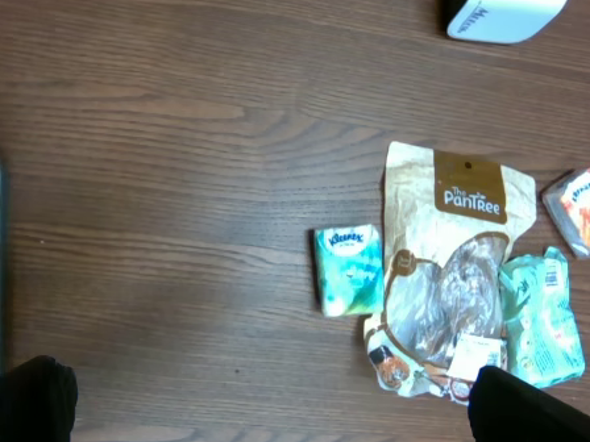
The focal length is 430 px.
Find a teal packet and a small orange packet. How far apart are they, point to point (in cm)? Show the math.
Teal packet: at (545, 347), depth ≈ 38.9 cm
Small orange packet: at (589, 217), depth ≈ 40.2 cm
Offset across the image ≈ 13.0 cm
Depth offset = 40.2 - 38.9 = 1.3 cm
Total distance = √(offset across the image² + depth offset²) = √(13.0² + 1.3²) = 13.1 cm
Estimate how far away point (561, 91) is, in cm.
43.0
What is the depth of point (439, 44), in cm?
41.2
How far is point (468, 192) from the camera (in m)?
0.386
